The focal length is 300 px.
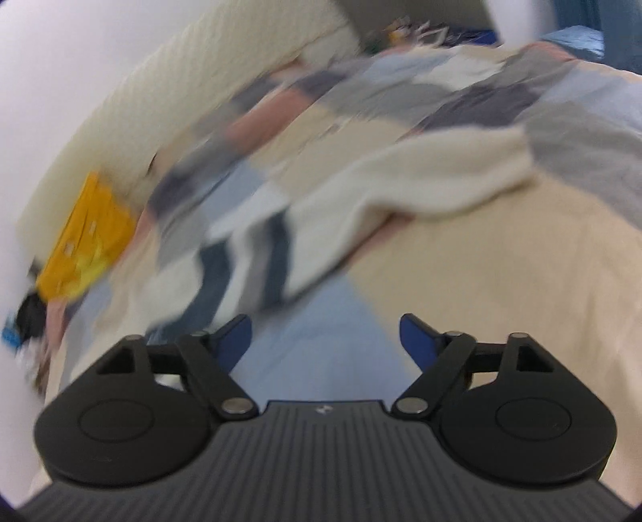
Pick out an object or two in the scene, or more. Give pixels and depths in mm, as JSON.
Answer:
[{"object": "bedspread", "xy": [501, 272], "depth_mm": 219}]

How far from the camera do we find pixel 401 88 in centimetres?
58.3

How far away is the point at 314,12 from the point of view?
0.945 m

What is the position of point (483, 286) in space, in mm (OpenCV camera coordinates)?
(130, 31, 222)

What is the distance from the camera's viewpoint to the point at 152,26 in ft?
2.618

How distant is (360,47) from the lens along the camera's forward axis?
1.097 metres

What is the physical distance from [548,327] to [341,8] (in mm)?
1378

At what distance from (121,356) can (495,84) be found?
0.575 m

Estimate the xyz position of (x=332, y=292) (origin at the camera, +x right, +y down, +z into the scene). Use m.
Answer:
(0.005, 0.045, 0.309)

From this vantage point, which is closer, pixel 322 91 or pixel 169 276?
pixel 169 276

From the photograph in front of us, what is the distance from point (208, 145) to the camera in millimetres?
769

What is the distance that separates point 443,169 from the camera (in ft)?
0.981

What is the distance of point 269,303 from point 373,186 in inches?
7.10

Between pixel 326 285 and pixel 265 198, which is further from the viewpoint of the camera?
pixel 265 198

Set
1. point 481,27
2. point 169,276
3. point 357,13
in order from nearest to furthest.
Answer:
point 169,276 → point 481,27 → point 357,13

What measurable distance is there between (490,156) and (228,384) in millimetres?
303

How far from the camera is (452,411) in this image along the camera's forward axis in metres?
0.053

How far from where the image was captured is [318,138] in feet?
2.068
